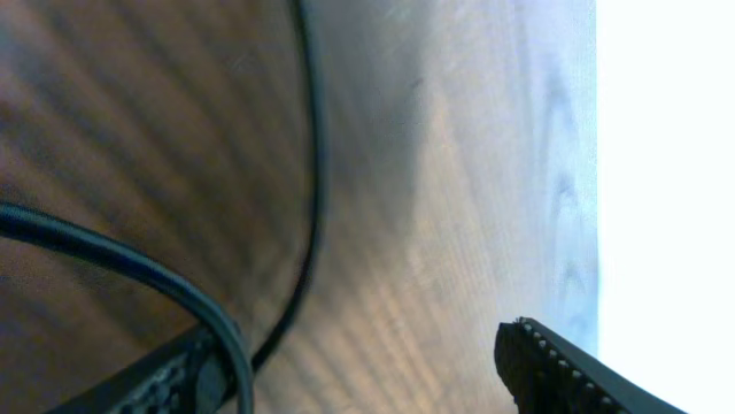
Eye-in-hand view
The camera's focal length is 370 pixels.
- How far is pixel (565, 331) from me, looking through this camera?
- 0.412 m
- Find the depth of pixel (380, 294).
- 0.158 m
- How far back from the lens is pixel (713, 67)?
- 0.265 m
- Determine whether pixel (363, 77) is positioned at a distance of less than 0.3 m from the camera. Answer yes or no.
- Yes
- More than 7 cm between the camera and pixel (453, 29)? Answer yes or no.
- Yes
